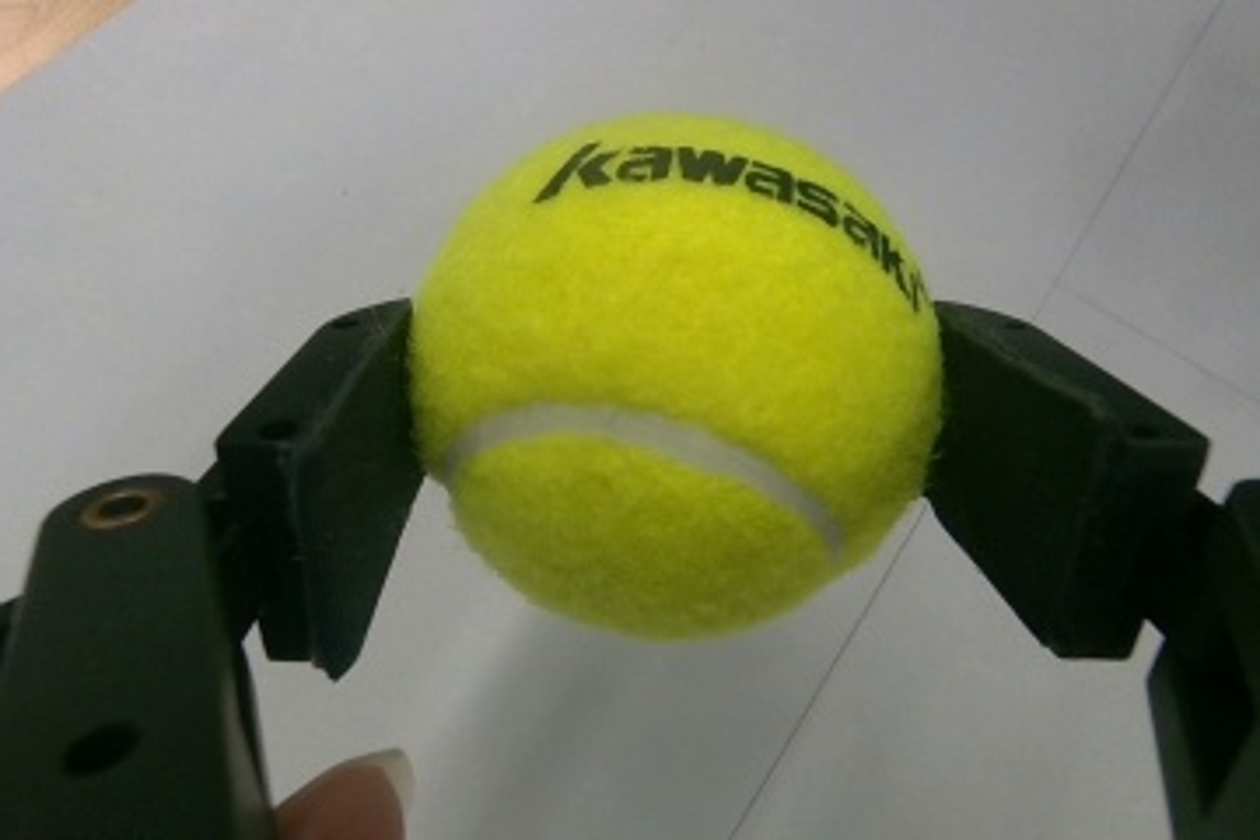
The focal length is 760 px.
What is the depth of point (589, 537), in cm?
9.0
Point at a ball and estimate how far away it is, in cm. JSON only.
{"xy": [673, 379], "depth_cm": 8.2}
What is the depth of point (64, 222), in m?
0.22
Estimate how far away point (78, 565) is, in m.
0.07
